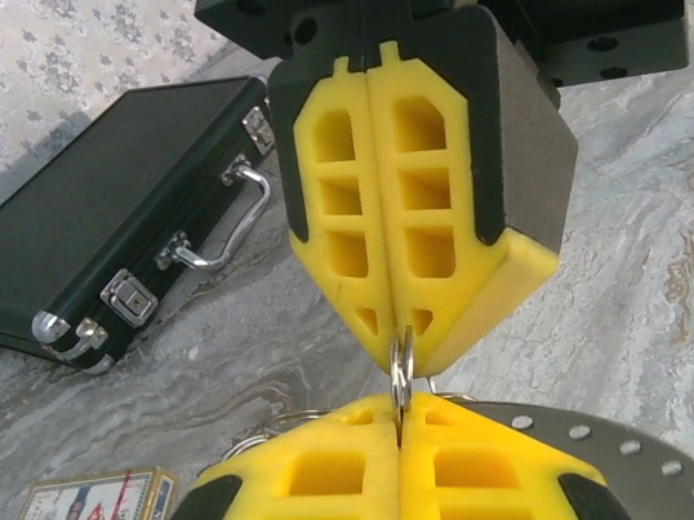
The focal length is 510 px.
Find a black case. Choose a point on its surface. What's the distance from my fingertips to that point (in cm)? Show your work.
Where the fingertips would meet: at (396, 423), depth ≈ 9.3 cm
Black case: at (66, 252), depth ≈ 36.7 cm
Forward = object depth - fingertip depth = 36.7 - 9.3 = 27.4 cm
Right of the fingertips ≈ -23.8 cm
Down from the fingertips ≈ -2.1 cm
Total distance = √(forward² + right² + down²) = √(27.4² + (-23.8)² + (-2.1)²) = 36.4 cm
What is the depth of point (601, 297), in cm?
28.3
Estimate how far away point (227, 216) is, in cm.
45.0
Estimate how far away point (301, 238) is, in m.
0.109
